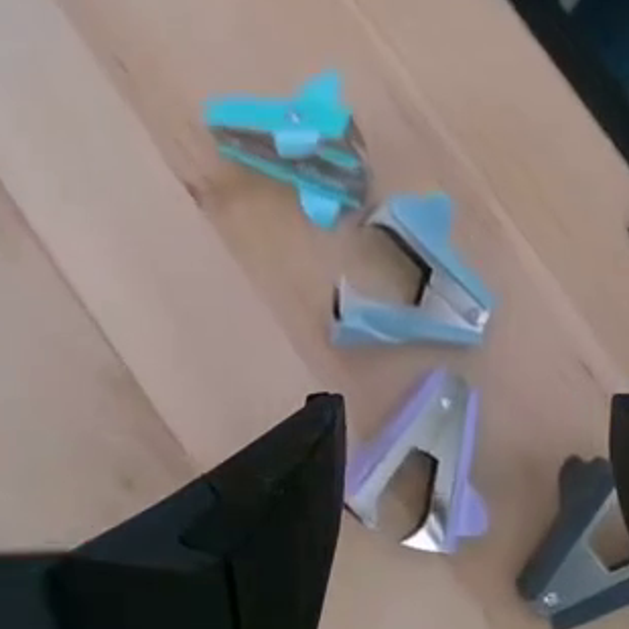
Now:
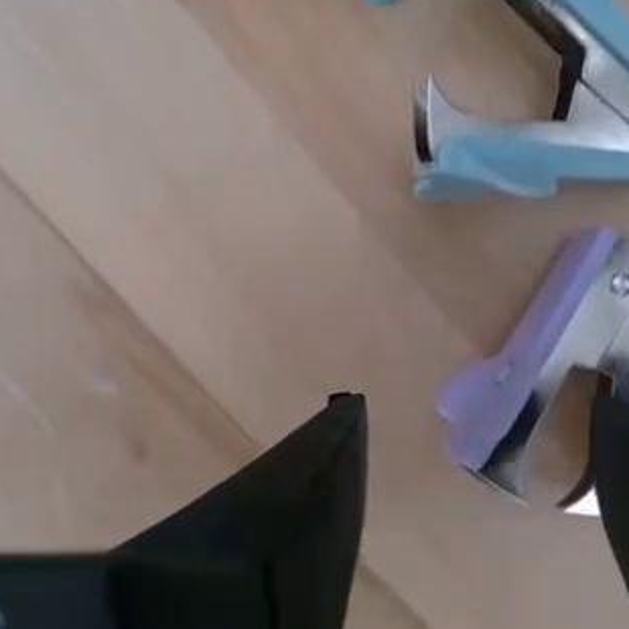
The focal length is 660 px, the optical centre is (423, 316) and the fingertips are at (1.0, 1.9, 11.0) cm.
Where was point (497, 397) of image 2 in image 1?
[365, 464]
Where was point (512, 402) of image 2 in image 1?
[374, 466]
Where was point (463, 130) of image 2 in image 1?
[361, 305]
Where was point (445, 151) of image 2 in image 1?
[348, 314]
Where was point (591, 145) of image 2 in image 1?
[434, 320]
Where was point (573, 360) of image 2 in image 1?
[413, 445]
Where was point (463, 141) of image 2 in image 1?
[360, 310]
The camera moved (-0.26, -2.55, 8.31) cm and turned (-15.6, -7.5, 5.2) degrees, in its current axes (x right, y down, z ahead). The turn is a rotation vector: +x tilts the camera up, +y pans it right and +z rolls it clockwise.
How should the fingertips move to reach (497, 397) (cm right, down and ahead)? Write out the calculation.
Same point in image 1: (365, 464)
Lens distortion: small
With the camera's turn undone = (365, 464) rotated by (15.6, 7.5, -5.2) degrees = (458, 282)
Parallax in y = 282 − 397 = -115 px
Pixels from centre = 282 − 316 = -34 px
Depth = (focal length × move down − pixels from centre × move ahead) ÷ parallax = (660 × (-2.55) − (-34) × 8.31) ÷ (-115) = (-1683 − (-282.54)) ÷ (-115) = -1400.46 ÷ (-115) = 12.2 cm
Right of the camera = (x − centre x) × depth ÷ focal length = (497 − 423) × 12.2 ÷ 660 = 1.4 cm
Down from the camera = (y − centre y) × depth ÷ focal length = (397 − 316) × 12.2 ÷ 660 = 1.5 cm
Offset = (right, down, depth) − fingertips = (1.4, 1.5, 12.2) − (1.0, 1.9, 11.0) = (0.4, -0.4, 1.2) cm
Between the fingers? maybe
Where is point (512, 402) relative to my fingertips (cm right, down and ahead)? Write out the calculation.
Same point in image 1: (374, 466)
Lens distortion: small
With the camera's turn undone = (374, 466) rotated by (15.6, 7.5, -5.2) degrees = (466, 284)
Parallax in y = 284 − 402 = -118 px
Pixels from centre = 284 − 316 = -32 px
Depth = (focal length × move down − pixels from centre × move ahead) ÷ parallax = (660 × (-2.55) − (-32) × 8.31) ÷ (-118) = (-1683 − (-265.92)) ÷ (-118) = -1417.08 ÷ (-118) = 12.0 cm
Right of the camera = (x − centre x) × depth ÷ focal length = (512 − 423) × 12.0 ÷ 660 = 1.6 cm
Down from the camera = (y − centre y) × depth ÷ focal length = (402 − 316) × 12.0 ÷ 660 = 1.6 cm
Offset = (right, down, depth) − fingertips = (1.6, 1.6, 12.0) − (1.0, 1.9, 11.0) = (0.6, -0.3, 1.0) cm
Between the fingers? maybe
